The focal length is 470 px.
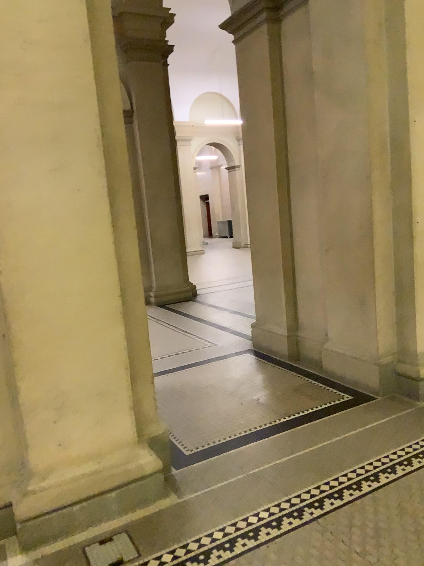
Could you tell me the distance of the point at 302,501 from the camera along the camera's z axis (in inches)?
89.2

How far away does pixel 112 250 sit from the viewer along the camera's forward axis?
2.31 metres

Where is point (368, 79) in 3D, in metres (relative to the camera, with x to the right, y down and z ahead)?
(1.07, -1.34, 3.19)

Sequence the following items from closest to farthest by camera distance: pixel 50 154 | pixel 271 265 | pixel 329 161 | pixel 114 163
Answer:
pixel 50 154 < pixel 114 163 < pixel 329 161 < pixel 271 265

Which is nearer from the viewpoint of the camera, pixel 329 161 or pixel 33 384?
pixel 33 384

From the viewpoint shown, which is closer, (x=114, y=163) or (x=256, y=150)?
(x=114, y=163)

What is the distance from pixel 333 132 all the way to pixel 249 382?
2.09m

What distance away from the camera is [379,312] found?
11.3 feet

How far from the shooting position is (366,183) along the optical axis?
3.36 metres

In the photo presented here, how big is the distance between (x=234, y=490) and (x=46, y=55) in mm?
2270

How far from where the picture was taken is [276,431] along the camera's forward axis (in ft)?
9.85

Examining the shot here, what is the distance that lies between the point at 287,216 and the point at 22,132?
2.72 metres

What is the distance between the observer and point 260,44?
4.18m

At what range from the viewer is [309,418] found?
3.15 metres

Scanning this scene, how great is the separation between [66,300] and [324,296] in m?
2.40

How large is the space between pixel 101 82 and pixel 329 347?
8.93ft

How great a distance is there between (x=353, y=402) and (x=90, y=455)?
1.91 metres

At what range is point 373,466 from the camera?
251 cm

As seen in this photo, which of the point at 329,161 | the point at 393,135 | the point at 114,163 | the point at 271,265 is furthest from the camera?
the point at 271,265

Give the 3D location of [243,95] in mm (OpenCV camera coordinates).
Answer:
(306, -1743, 4500)

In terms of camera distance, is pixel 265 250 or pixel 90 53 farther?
pixel 265 250

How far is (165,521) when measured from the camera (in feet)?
7.27

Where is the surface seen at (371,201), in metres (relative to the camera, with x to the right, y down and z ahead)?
(1.15, -0.54, 3.37)
